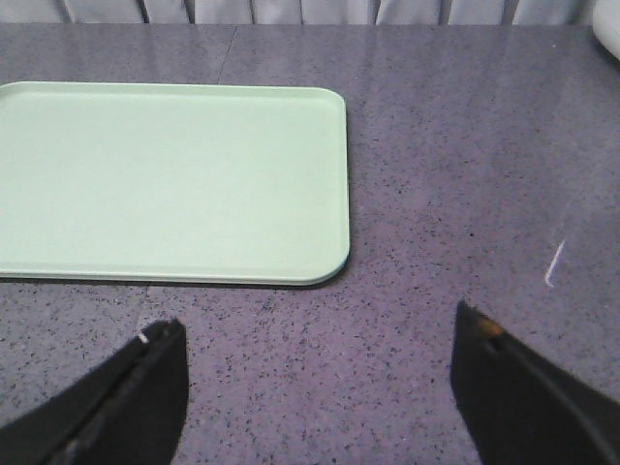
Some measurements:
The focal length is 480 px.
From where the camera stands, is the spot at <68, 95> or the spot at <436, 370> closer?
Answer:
The spot at <436, 370>
